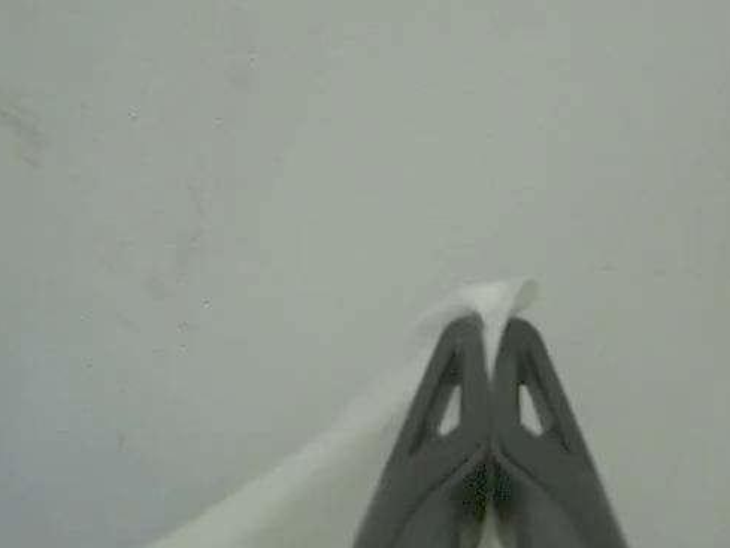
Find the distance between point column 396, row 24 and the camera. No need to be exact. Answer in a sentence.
From where the picture was taken, point column 396, row 24 is about 0.21m away.
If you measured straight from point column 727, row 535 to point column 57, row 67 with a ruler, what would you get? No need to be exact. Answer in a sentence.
The vector from point column 727, row 535 to point column 57, row 67 has a length of 0.24m.
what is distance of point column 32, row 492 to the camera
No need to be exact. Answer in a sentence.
The range from the camera to point column 32, row 492 is 0.24m.
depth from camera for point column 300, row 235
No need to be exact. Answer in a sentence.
The depth of point column 300, row 235 is 0.22m.
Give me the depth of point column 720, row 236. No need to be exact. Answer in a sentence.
The distance from the camera to point column 720, row 236 is 0.20m.
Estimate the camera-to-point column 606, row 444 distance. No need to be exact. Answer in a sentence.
Relative to the camera, point column 606, row 444 sits at a depth of 0.21m.
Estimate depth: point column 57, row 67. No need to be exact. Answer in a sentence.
The estimated depth of point column 57, row 67 from the camera is 0.22m.
